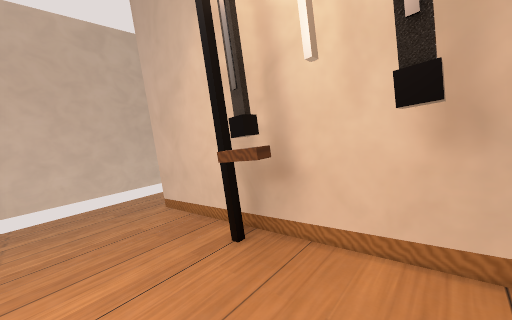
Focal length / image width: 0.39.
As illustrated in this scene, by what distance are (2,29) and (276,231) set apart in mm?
4891

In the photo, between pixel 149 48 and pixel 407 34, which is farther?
pixel 149 48

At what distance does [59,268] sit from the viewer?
128.0cm

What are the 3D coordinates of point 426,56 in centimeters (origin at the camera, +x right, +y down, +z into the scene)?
(43.9, -26.7, 54.9)

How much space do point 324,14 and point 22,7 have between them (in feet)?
16.05

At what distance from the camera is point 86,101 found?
3.83 meters

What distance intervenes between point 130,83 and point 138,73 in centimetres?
29.7

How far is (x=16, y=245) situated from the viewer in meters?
1.82

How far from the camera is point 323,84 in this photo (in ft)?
3.29

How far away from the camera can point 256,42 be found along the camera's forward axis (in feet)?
4.04

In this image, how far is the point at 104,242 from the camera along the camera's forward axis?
1.60m

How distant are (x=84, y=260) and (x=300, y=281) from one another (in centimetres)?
135.4

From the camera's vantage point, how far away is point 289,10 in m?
1.06

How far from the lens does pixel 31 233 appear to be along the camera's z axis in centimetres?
213.1

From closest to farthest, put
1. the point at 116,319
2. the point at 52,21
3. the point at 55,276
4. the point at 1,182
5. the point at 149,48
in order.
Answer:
the point at 116,319 < the point at 55,276 < the point at 149,48 < the point at 1,182 < the point at 52,21

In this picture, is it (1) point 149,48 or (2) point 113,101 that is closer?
(1) point 149,48

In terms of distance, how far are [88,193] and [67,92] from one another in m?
1.77

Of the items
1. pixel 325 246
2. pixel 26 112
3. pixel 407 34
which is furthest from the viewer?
pixel 26 112

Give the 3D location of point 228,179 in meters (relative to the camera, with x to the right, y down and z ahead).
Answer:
(-0.162, 0.115, 1.260)

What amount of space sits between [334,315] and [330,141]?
0.69 metres

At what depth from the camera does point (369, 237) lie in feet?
3.17

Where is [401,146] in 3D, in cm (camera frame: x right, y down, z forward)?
(56.8, -5.3, 83.3)

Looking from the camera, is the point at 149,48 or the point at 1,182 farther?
the point at 1,182
